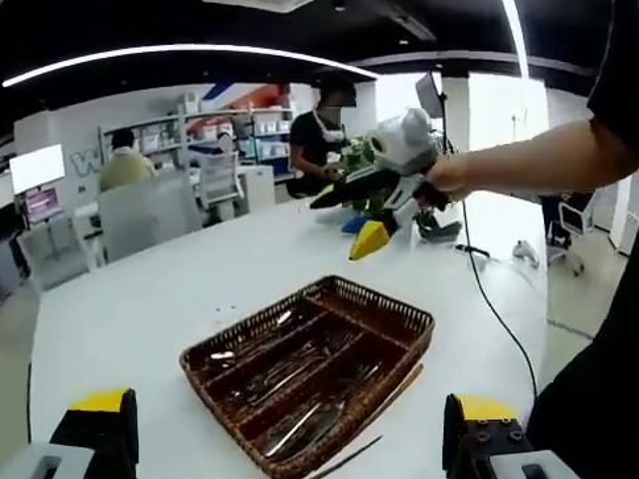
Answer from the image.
[request] how far away is the surface at (304, 104) from the camera in this shot
(in m) Tell me briefly.
[reply] About 5.65 meters from the camera.
[request] Depth of the surface at (102, 148) from the viewer in m? Tell me briefly.
[reply] Around 3.32 meters.
[request] Range to the surface at (255, 434) in m? Tell me briefly.
[reply] Estimated at 0.28 meters.
[request] When you look at this picture and think about how far things are from the camera, which would you say is nearer, the surface at (215, 37) or the surface at (206, 85)? Tell me briefly.
[reply] I'd say the surface at (215, 37).
[request] From where this photo was taken, how far away is the surface at (243, 144) in m? Tell me briefly.
[reply] About 4.12 meters.
